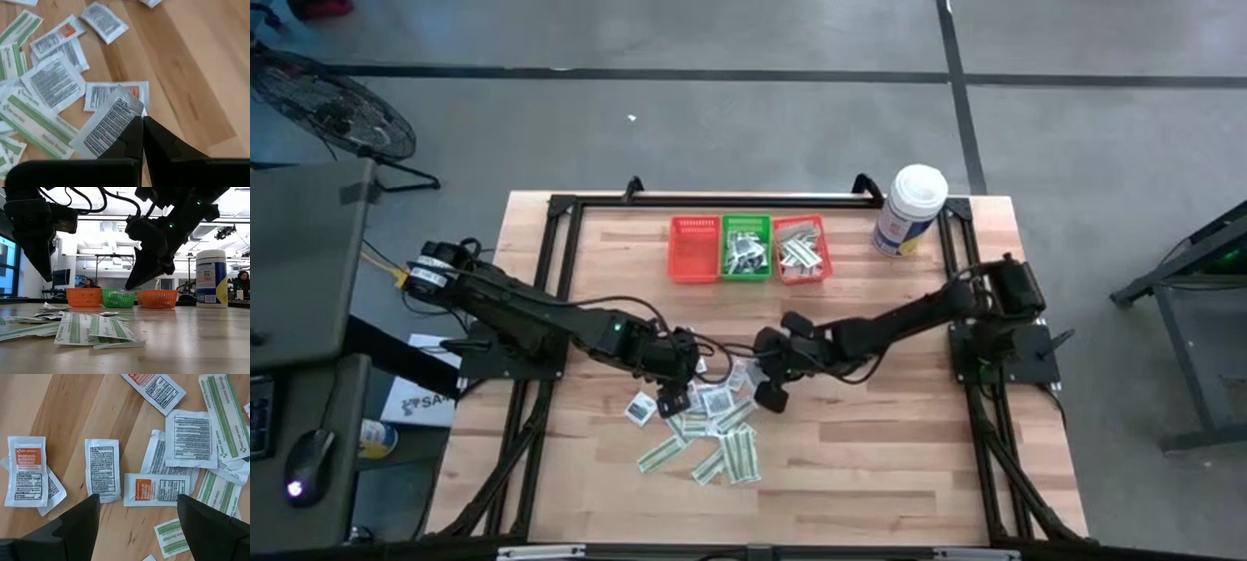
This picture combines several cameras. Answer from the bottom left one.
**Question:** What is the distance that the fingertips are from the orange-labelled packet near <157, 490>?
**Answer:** I'd put it at 0.066 metres.

